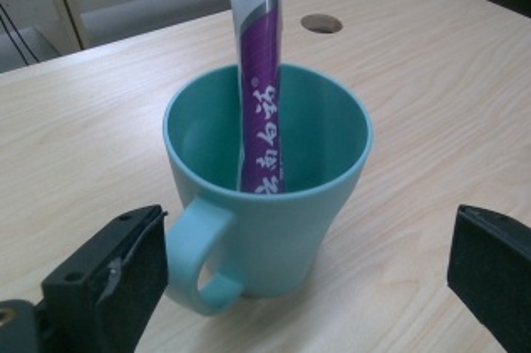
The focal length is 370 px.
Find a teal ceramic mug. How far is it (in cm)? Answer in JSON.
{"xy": [277, 238], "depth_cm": 14.6}
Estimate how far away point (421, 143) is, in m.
0.30
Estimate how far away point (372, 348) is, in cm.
19.5
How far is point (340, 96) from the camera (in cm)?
17.2
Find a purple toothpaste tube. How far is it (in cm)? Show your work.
Location: (260, 109)
Edge pixels: (241, 97), (278, 96)
Size in pixels = √((278 - 241)² + (97 - 96)²) = 37 px
Real size ≈ 1.5 cm
Depth = focal length · real size / size in pixels = 370 · 1.5 / 37 = 15.0 cm
